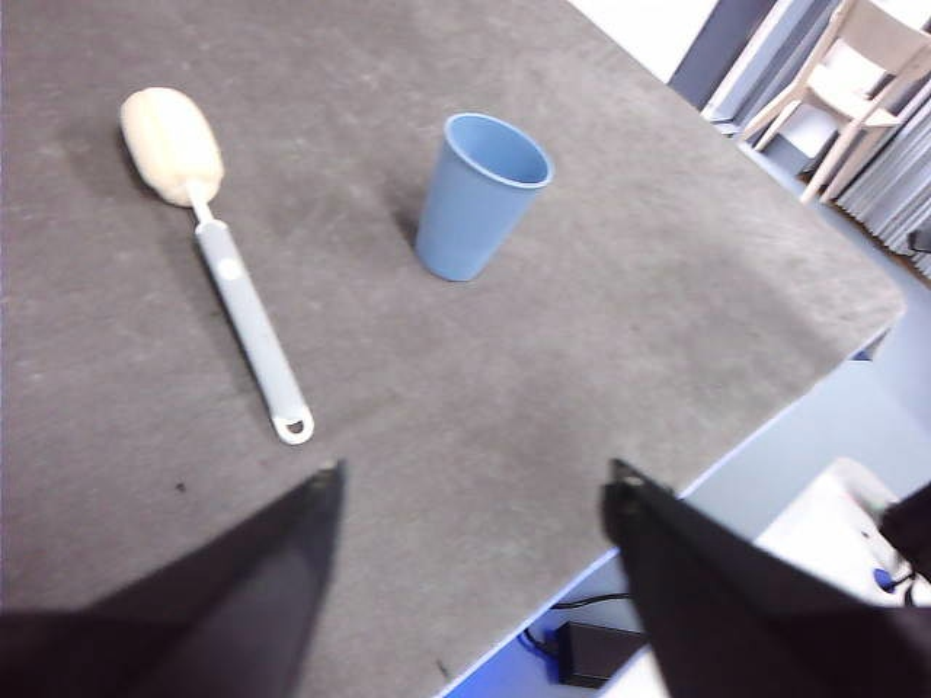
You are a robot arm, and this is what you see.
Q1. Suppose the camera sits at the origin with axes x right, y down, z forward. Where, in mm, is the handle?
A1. (-106, 36, 374)

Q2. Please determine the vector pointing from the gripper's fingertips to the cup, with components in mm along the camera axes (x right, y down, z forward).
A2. (-3, -129, 349)

